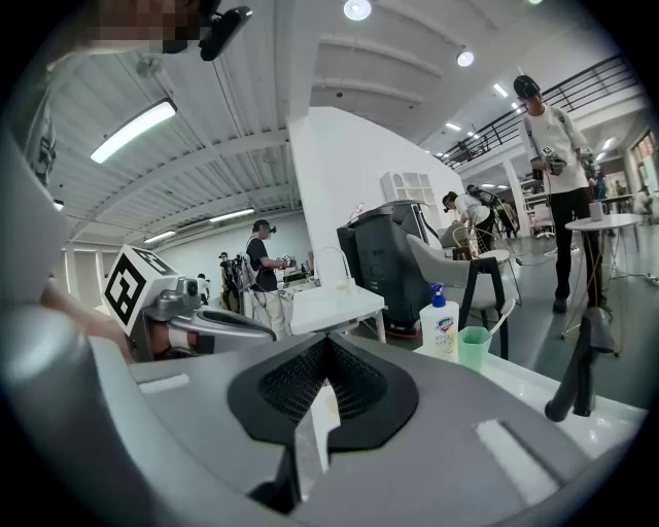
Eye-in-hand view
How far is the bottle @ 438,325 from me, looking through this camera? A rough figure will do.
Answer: 0.3 m.
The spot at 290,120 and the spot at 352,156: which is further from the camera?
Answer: The spot at 352,156.
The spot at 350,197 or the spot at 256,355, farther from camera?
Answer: The spot at 350,197.
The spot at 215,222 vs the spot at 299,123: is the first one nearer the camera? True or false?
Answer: False.
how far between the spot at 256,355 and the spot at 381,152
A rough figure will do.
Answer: 3.3 m.
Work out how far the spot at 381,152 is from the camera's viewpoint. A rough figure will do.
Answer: 2.5 m.
